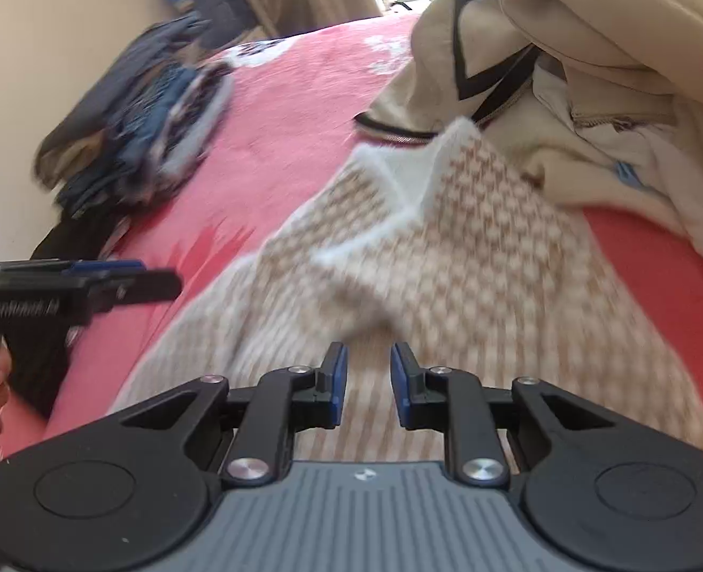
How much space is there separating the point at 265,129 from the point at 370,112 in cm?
15.8

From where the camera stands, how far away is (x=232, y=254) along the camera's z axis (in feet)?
1.154

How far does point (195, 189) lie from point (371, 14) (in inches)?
53.11

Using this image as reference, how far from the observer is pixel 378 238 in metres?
0.249

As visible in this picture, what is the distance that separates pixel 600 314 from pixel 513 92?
0.199 meters

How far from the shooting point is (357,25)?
0.551 metres

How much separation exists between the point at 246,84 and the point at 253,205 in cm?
31.8

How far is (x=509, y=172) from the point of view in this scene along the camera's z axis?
9.49 inches

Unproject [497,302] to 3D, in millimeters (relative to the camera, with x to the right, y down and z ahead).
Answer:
(76, 9, 197)

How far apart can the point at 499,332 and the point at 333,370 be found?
0.115m

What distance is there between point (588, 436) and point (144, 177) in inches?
19.72

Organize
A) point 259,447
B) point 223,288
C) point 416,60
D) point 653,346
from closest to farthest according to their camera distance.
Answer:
point 259,447 → point 653,346 → point 223,288 → point 416,60

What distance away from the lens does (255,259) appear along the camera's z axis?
0.901 ft

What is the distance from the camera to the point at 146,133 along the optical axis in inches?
16.64

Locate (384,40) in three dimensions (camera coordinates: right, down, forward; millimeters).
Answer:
(45, -345, 484)

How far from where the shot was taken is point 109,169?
1.430 feet

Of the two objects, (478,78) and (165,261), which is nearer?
(478,78)

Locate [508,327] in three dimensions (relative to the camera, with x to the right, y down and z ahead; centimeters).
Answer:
(7.9, 2.1, 19.0)

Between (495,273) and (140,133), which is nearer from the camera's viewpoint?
(495,273)

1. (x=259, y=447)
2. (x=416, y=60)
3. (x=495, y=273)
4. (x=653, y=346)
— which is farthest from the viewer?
(x=416, y=60)

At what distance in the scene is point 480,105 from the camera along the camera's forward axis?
0.291 m

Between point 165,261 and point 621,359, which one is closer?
point 621,359

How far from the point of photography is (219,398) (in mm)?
83
